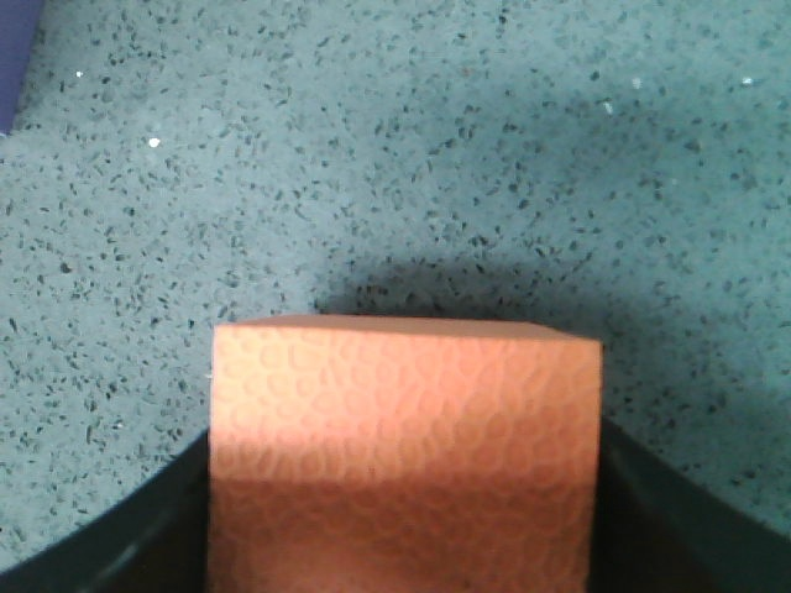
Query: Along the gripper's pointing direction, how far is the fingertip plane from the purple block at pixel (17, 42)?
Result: ~0.086 meters
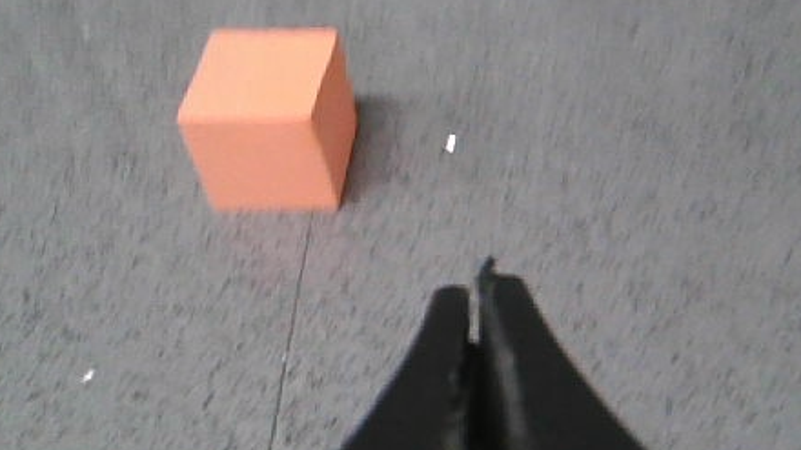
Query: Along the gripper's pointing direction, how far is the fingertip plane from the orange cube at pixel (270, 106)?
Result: ~0.264 meters
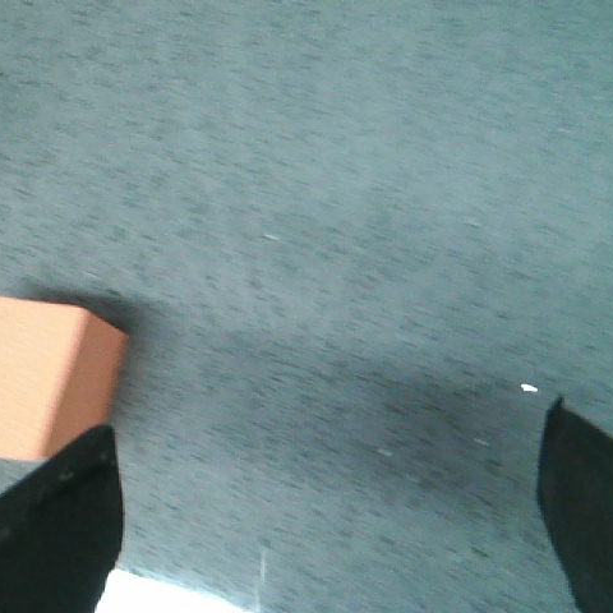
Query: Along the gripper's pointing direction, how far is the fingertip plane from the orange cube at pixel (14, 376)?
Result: ~0.110 meters
